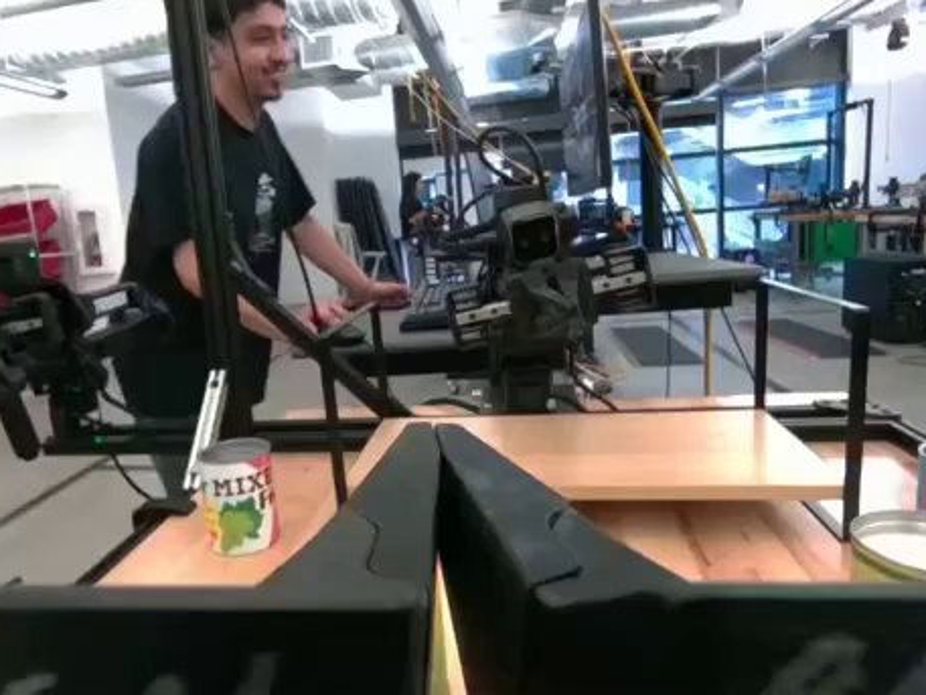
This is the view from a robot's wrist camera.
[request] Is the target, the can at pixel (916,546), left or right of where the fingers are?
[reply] right
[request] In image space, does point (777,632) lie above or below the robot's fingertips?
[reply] below
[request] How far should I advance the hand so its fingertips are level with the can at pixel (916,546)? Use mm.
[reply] 236 mm
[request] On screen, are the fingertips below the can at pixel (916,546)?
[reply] no
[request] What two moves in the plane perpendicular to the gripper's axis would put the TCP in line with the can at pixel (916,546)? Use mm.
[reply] right 322 mm, then down 207 mm
